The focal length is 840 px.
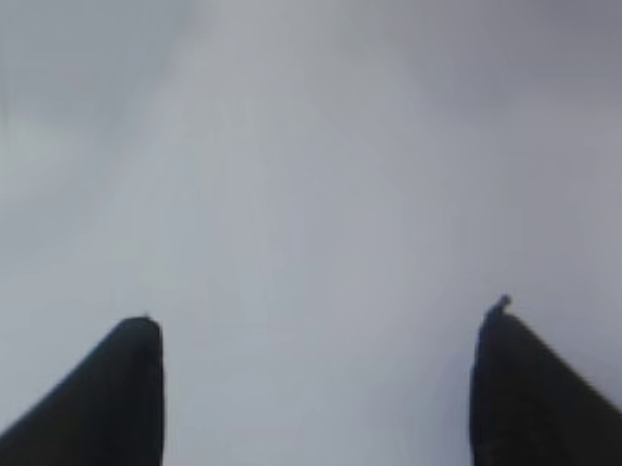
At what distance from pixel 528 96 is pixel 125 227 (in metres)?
0.13

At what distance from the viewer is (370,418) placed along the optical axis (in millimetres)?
281

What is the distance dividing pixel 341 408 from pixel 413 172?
0.261ft

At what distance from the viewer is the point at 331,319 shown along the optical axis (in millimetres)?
272

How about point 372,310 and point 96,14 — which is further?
point 372,310

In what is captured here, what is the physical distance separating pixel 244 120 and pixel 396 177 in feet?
0.17

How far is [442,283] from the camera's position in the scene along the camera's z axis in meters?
0.28

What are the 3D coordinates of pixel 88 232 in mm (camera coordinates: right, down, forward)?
(-67, 0, 253)

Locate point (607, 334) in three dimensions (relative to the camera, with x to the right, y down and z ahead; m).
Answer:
(0.100, 0.034, 0.292)

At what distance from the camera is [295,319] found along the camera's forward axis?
0.886 feet

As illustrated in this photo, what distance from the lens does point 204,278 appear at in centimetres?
26.2

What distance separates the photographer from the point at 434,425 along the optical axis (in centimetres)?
28.6

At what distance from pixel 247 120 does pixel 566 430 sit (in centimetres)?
18.0

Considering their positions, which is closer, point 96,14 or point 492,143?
point 96,14

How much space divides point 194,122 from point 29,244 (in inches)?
2.36

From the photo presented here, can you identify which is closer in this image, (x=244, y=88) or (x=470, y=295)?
(x=244, y=88)

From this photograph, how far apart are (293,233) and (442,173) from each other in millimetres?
52

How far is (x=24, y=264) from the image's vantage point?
0.824ft

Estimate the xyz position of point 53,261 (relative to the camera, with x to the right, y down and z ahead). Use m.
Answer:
(-0.076, 0.008, 0.253)

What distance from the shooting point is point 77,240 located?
0.25 metres

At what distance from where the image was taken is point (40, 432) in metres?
0.09
